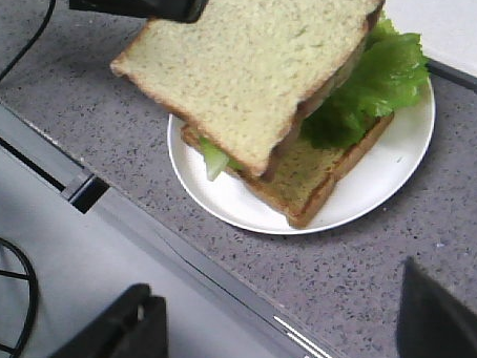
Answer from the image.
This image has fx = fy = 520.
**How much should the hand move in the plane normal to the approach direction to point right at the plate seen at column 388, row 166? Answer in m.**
right 0.073 and down 0.041

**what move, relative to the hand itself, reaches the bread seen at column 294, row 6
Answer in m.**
right 0.009, up 0.059 and forward 0.186

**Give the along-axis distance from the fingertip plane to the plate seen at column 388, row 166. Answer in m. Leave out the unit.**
0.219

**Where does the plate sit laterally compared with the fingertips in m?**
right 0.073

